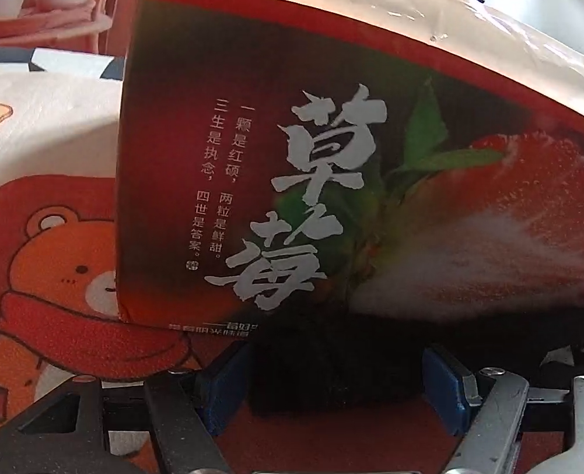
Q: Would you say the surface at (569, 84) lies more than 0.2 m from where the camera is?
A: no
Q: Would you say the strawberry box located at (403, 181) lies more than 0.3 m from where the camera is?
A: no
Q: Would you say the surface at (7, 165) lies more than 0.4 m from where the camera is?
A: no
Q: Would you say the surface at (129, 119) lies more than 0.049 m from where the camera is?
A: yes
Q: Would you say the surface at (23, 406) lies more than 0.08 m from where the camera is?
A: yes
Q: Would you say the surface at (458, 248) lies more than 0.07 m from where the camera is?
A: yes
